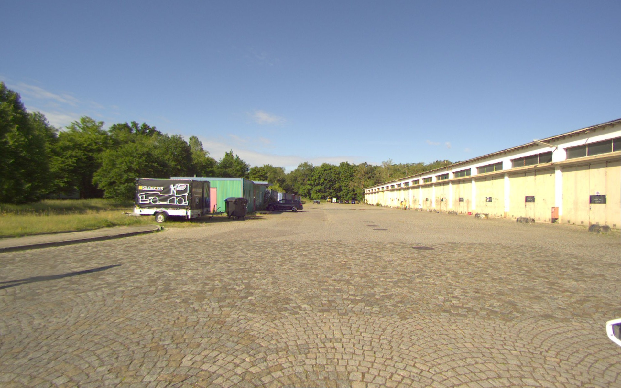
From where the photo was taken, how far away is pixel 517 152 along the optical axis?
25.6 meters

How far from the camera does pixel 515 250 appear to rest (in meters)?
9.24

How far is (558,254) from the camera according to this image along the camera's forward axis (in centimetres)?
854

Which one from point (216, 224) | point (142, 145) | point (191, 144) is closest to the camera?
point (216, 224)

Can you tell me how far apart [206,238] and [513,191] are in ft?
83.7

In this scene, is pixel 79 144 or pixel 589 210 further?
pixel 79 144

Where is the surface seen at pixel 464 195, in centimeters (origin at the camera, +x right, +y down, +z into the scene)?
(1681, -11, 3529)

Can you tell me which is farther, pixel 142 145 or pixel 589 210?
pixel 142 145

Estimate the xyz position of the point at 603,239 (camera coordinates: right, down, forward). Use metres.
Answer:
(11.25, 1.59, 12.32)

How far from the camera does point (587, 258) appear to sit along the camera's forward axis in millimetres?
8186

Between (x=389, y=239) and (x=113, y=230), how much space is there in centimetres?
1020

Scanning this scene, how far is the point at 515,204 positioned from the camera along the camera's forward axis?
1023 inches

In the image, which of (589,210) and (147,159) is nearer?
(589,210)

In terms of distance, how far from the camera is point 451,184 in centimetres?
3915

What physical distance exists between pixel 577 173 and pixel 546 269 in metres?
17.5

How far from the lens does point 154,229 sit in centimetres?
1291

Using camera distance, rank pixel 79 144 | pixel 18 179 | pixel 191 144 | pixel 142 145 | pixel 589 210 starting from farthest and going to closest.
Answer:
pixel 191 144 → pixel 79 144 → pixel 142 145 → pixel 18 179 → pixel 589 210

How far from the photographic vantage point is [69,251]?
7.98 m

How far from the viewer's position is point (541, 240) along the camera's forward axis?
12.1 meters

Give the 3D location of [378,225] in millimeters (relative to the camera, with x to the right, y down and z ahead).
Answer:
(3430, 1462, 16581)

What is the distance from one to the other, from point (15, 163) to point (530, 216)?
46149mm

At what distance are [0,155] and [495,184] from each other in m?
47.2

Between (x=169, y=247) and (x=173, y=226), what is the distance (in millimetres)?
5746
